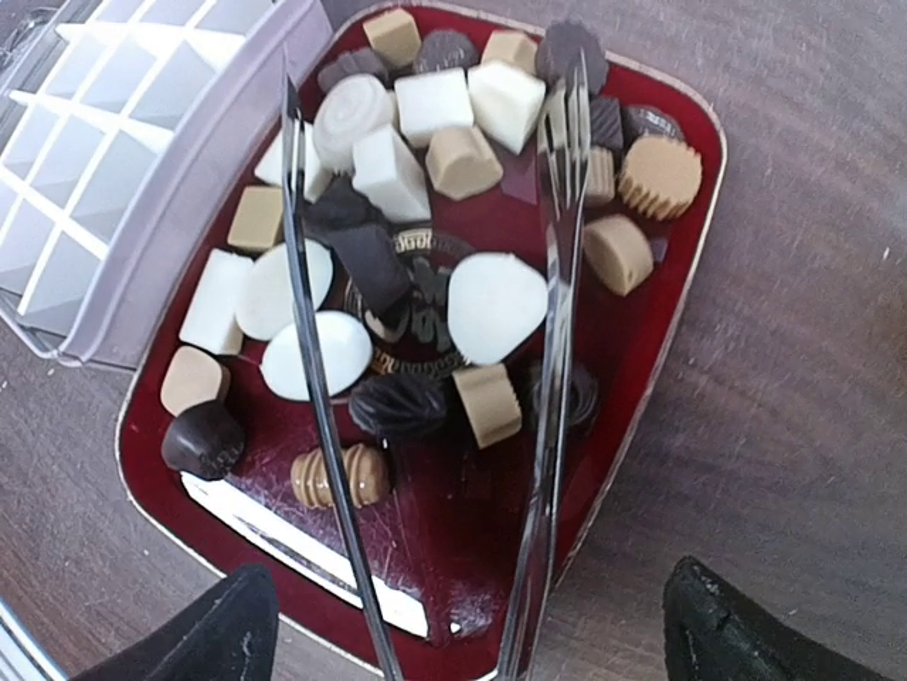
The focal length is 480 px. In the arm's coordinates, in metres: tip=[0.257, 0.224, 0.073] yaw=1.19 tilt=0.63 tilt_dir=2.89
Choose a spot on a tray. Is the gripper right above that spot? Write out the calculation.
Tray: at (442, 542)
Spot straight below the gripper: (485, 537)
Gap right in the picture ≈ -0.014 m
Gap up in the picture ≈ -0.001 m
Picture right, in the arm's axes = (cos(yaw), sin(yaw)) = (cos(1.19), sin(1.19)) = (0.372, 0.928)
Picture up, in the arm's axes = (-sin(yaw), cos(yaw)) = (-0.928, 0.372)
Move = gap right × picture right + gap up × picture up = -0.014 × (0.372, 0.928) + (-0.001) × (-0.928, 0.372) = (-0.004, -0.013) m
Target = tip + move = (0.257, 0.224) + (-0.004, -0.013) = (0.253, 0.211) m
Distance to move = √((-0.004)² + (-0.013)²) = 0.014 m
Lined up (within 0.02 m)? 0.014 < 0.02, so yes
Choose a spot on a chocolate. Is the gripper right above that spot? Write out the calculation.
Chocolate: at (203, 446)
Spot straight below the gripper: (485, 537)
Gap right in the picture ≈ -0.089 m
Gap up in the picture ≈ 0.030 m
Picture right, in the arm's axes = (cos(yaw), sin(yaw)) = (cos(1.19), sin(1.19)) = (0.372, 0.928)
Picture up, in the arm's axes = (-sin(yaw), cos(yaw)) = (-0.928, 0.372)
Move = gap right × picture right + gap up × picture up = -0.089 × (0.372, 0.928) + 0.030 × (-0.928, 0.372) = (-0.061, -0.071) m
Target = tip + move = (0.257, 0.224) + (-0.061, -0.071) = (0.196, 0.153) m
Distance to move = √((-0.061)² + (-0.071)²) = 0.094 m
Lined up (within 0.02 m)? 0.094 ≥ 0.02, so no
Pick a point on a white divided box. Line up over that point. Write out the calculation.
White divided box: at (95, 126)
Spot straight below the gripper: (485, 537)
Gap right in the picture ≈ -0.163 m
Gap up in the picture ≈ 0.161 m
Picture right, in the arm's axes = (cos(yaw), sin(yaw)) = (cos(1.19), sin(1.19)) = (0.372, 0.928)
Picture up, in the arm's axes = (-sin(yaw), cos(yaw)) = (-0.928, 0.372)
Move = gap right × picture right + gap up × picture up = -0.163 × (0.372, 0.928) + 0.161 × (-0.928, 0.372) = (-0.210, -0.091) m
Target = tip + move = (0.257, 0.224) + (-0.210, -0.091) = (0.047, 0.133) m
Distance to move = √((-0.210)² + (-0.091)²) = 0.229 m
Lined up to begin with (within 0.02 m)? 0.229 ≥ 0.02, so no
